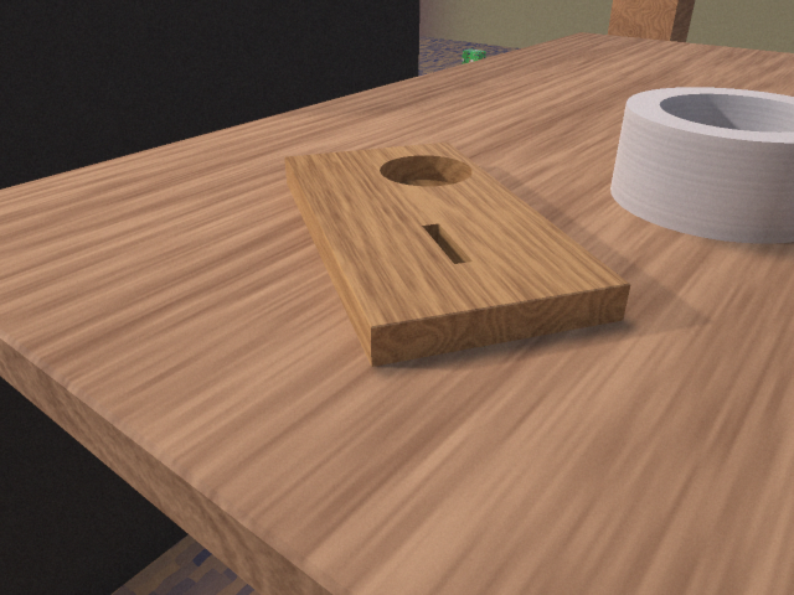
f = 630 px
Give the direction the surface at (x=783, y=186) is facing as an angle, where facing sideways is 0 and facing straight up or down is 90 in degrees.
0°
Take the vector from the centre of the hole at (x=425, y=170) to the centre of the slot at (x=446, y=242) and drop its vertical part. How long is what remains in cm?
9 cm
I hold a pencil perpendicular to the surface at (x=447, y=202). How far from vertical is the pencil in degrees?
0°
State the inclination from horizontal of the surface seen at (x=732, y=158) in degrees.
90°
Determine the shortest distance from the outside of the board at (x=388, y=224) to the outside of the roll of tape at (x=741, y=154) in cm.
7 cm
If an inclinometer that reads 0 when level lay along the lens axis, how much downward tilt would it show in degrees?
31°
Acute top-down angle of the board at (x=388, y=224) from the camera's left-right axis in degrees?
73°
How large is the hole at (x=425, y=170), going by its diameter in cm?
5 cm
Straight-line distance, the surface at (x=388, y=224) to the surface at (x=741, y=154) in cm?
16 cm
